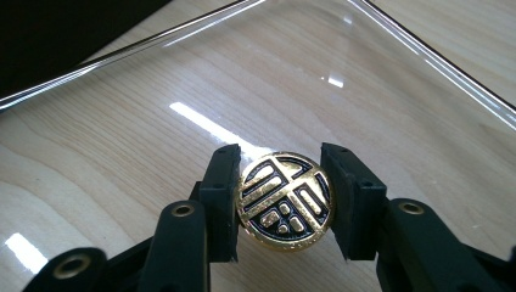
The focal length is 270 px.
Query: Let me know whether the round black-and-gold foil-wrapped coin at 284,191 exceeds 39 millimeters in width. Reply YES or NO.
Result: NO
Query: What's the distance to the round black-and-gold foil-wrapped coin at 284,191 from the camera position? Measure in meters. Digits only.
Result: 0.074
